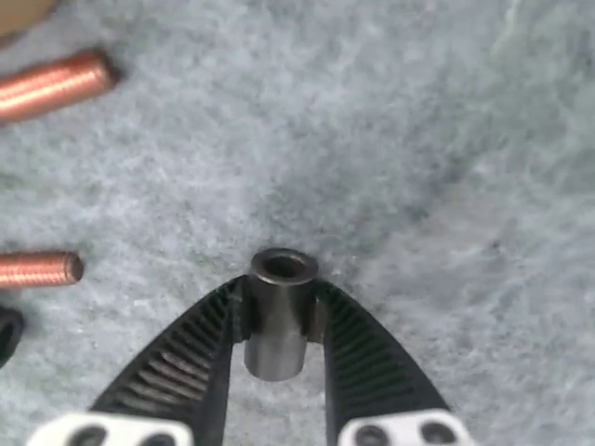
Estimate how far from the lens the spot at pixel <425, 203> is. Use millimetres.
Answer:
112 mm
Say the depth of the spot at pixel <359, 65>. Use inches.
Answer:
3.9 in
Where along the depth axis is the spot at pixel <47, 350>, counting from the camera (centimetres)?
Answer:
13.7 cm
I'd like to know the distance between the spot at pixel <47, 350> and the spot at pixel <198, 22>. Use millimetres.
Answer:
114 mm
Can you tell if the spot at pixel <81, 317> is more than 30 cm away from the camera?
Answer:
no
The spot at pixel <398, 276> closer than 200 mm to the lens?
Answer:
yes
